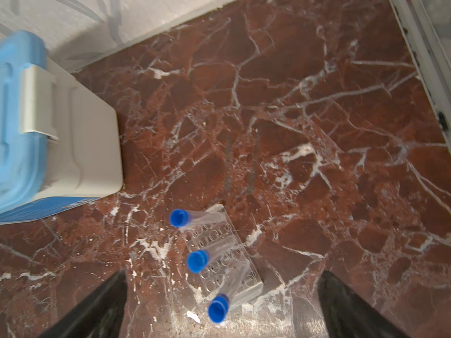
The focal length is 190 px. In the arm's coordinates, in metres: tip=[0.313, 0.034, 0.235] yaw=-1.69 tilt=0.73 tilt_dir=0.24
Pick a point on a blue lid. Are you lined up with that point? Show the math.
Blue lid: at (0, 156)
Where the gripper would land if lowered vertically: (261, 233)
Error right in the picture ≈ -0.307 m
Error up in the picture ≈ 0.099 m
Picture right, in the arm's axes = (cos(yaw), sin(yaw)) = (cos(-1.69), sin(-1.69)) = (-0.119, -0.993)
Picture up, in the arm's axes = (-sin(yaw), cos(yaw)) = (0.993, -0.119)
Move = error right × picture right + error up × picture up = -0.307 × (-0.119, -0.993) + 0.099 × (0.993, -0.119) = (0.135, 0.293) m
New position = tip + move = (0.313, 0.034) + (0.135, 0.293) = (0.448, 0.327) m
Distance to move = √(0.135² + 0.293²) = 0.323 m
Lined up (within 0.02 m)? 0.323 ≥ 0.02, so no
